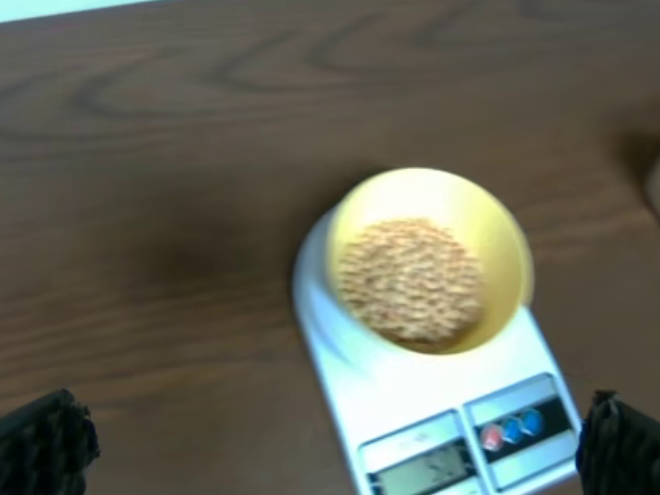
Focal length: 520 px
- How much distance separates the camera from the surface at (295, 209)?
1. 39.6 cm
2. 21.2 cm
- 1.
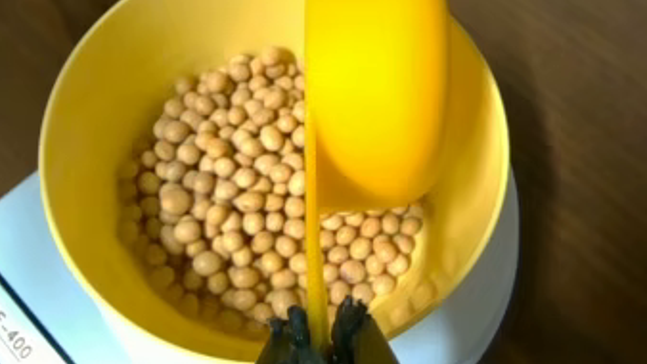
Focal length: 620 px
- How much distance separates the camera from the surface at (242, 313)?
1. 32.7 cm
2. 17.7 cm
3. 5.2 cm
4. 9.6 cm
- 2.
